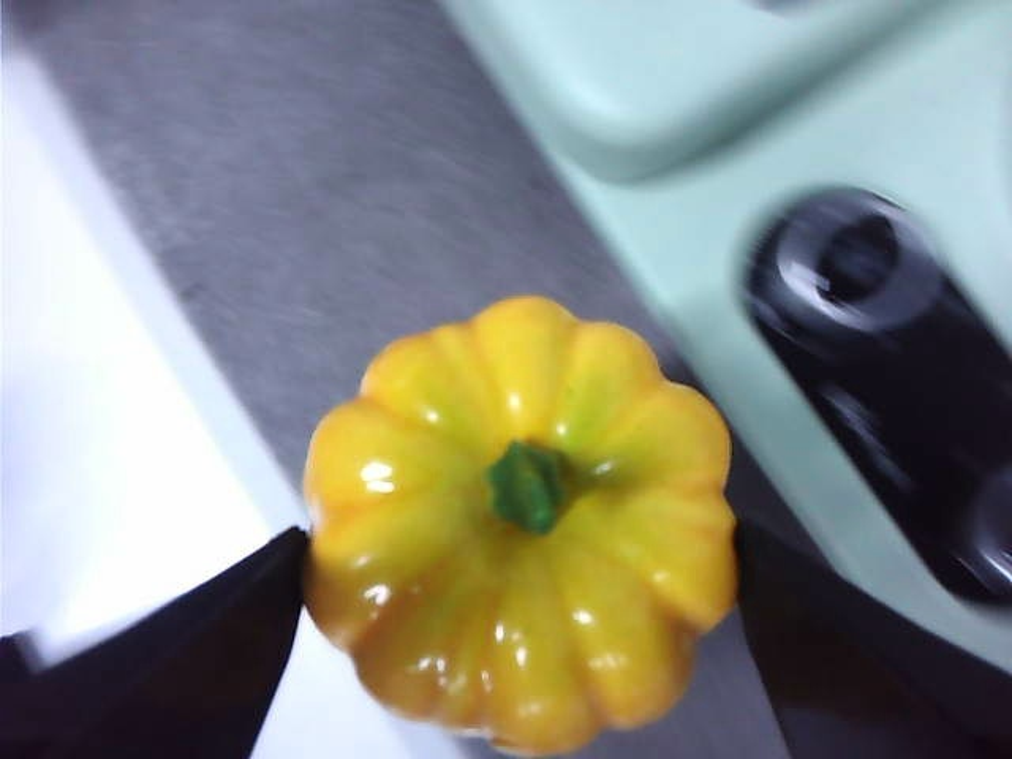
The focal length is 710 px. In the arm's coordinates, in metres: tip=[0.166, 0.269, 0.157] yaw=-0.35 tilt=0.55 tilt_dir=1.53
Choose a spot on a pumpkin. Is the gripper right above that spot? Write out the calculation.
Pumpkin: pixel (522, 514)
Spot straight below the gripper: (524, 548)
Gap right in the image: about 0.003 m
Gap up in the image: about 0.006 m
Image right, in the arm's axes = (cos(yaw), sin(yaw)) = (cos(-0.35), sin(-0.35)) = (0.939, -0.343)
Image up, in the arm's axes = (-sin(yaw), cos(yaw)) = (0.343, 0.939)
Move = gap right * image right + gap up * image up = 0.003 * (0.939, -0.343) + 0.006 * (0.343, 0.939) = (0.005, 0.005) m
New position = tip + move = (0.166, 0.269) + (0.005, 0.005) = (0.171, 0.274) m
Distance to move = sqrt(0.005^2 + 0.005^2) = 0.007 m
Lined up (within 0.02 m)? 0.007 < 0.02, so yes
